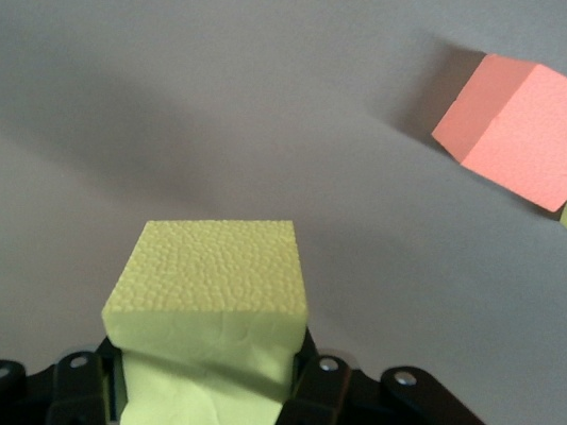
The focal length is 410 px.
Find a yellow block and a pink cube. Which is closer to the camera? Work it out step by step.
Yellow block: at (205, 313), depth ≈ 11.6 cm
Pink cube: at (510, 125), depth ≈ 20.8 cm
Comparison: 11.6 < 20.8
Answer: yellow block
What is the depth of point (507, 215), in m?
0.288
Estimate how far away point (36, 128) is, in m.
0.311
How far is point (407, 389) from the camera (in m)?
0.102
